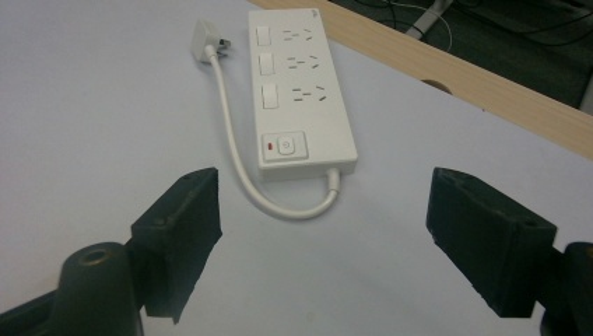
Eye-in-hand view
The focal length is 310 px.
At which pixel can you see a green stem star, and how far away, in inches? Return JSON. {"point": null, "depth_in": null}
Give the depth of the strip @ column 299, row 90 relative to the camera. (in inches) Return JSON. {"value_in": 11.5}
